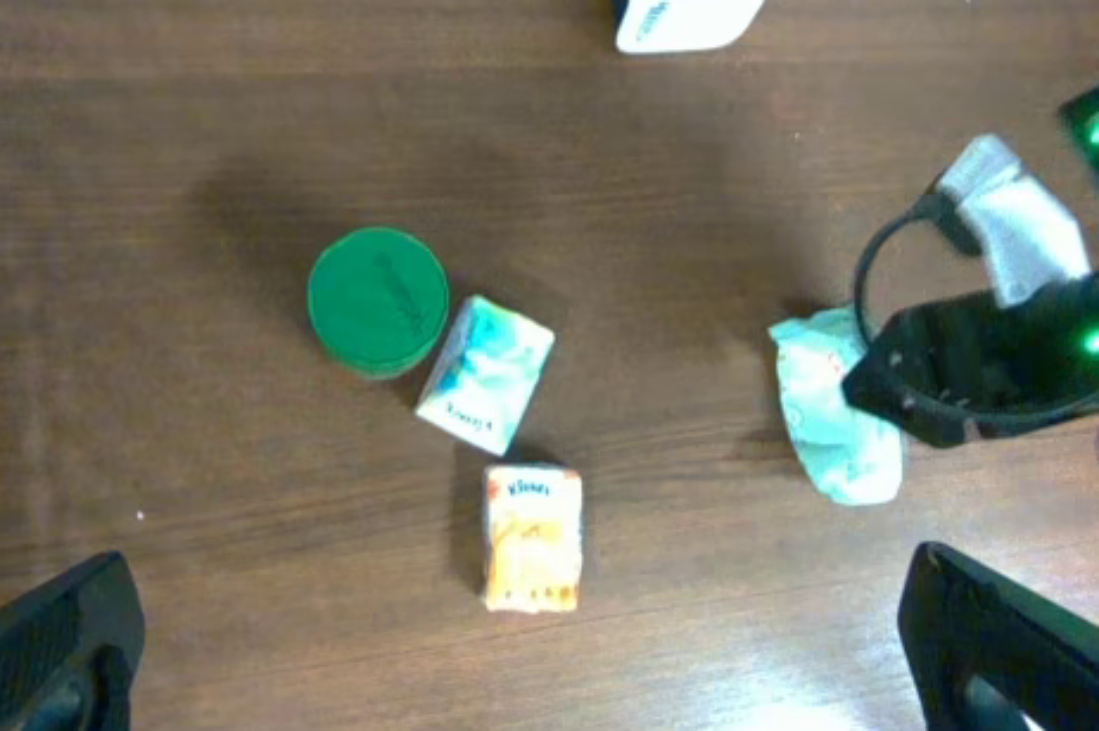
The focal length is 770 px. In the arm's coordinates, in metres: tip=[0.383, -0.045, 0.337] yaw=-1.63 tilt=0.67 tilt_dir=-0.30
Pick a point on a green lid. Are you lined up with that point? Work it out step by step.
Green lid: pixel (378, 293)
Spot straight below the gripper: (406, 495)
Offset right in the image ≈ -0.020 m
Offset up in the image ≈ 0.095 m
Image right, in the arm's axes = (cos(yaw), sin(yaw)) = (cos(-1.63), sin(-1.63)) = (-0.059, -0.998)
Image up, in the arm's axes = (-sin(yaw), cos(yaw)) = (0.998, -0.059)
Move = offset right × image right + offset up × image up = -0.020 × (-0.059, -0.998) + 0.095 × (0.998, -0.059) = (0.096, 0.014) m
Goal = tip + move = (0.383, -0.045) + (0.096, 0.014) = (0.479, -0.031) m
Length of the move = √(0.096² + 0.014²) = 0.097 m
Lined up (within 0.02 m)? 0.097 ≥ 0.02, so no
